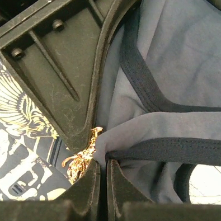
The small gold filigree brooch at 76,163 is positioned to the gripper's left.
From where the picture was taken, the small gold filigree brooch at 76,163 is about 15 centimetres away.
